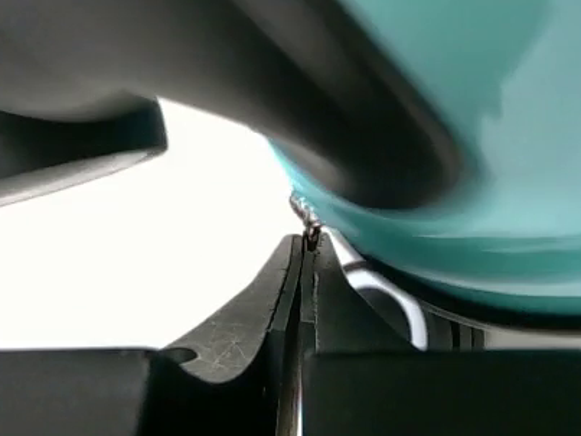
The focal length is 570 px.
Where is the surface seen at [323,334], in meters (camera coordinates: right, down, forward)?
(0.005, 0.017, 0.083)

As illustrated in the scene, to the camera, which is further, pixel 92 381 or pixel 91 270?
pixel 91 270

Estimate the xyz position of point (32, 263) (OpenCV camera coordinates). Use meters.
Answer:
(-0.194, 0.033, 0.444)

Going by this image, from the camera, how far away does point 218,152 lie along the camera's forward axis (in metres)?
0.347

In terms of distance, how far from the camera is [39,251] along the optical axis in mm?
442

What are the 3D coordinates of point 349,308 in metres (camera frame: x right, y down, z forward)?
(0.010, 0.015, 0.094)

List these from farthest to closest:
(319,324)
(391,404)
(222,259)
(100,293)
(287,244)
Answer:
1. (100,293)
2. (222,259)
3. (287,244)
4. (319,324)
5. (391,404)

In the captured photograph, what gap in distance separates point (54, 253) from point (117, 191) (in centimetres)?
7.3

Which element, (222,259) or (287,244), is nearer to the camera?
(287,244)

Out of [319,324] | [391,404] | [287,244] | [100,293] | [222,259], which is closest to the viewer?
[391,404]

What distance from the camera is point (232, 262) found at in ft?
1.029

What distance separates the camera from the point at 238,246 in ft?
1.030

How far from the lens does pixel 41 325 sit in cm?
41.1

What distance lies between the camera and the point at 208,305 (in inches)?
12.40

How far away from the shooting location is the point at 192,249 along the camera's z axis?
0.337 m

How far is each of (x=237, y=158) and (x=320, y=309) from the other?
0.251m

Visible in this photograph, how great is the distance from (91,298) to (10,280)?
113mm

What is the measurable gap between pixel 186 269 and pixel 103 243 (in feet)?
0.299

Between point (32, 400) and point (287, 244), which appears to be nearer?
point (32, 400)

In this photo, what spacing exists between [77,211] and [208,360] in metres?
0.383

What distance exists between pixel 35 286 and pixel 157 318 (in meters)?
0.144

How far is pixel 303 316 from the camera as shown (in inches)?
3.72

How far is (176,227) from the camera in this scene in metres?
0.351
